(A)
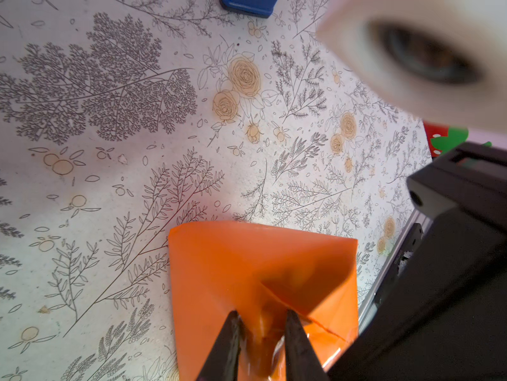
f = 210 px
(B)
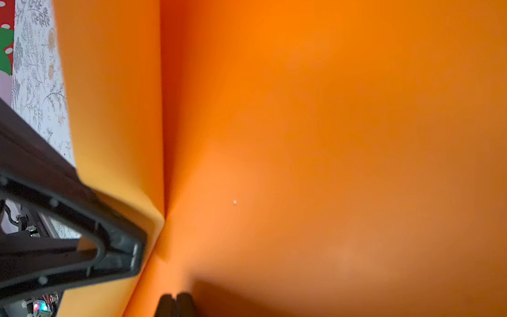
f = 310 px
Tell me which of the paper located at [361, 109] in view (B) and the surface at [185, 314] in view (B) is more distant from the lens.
the surface at [185, 314] in view (B)
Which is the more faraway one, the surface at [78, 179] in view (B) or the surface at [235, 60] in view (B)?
the surface at [78, 179] in view (B)
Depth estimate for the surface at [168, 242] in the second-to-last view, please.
approx. 18.2 centimeters
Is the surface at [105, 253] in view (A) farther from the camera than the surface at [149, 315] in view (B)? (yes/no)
yes
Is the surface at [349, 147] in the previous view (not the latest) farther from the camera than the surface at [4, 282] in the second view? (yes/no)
yes
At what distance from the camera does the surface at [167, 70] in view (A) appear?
approx. 19.7 centimeters
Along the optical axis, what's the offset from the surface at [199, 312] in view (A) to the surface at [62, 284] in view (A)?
approx. 2.3 centimeters
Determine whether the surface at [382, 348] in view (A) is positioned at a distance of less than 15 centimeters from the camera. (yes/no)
yes
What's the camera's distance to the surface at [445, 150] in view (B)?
approx. 5.6 centimeters
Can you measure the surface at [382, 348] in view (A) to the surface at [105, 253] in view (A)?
approx. 19.1 centimeters
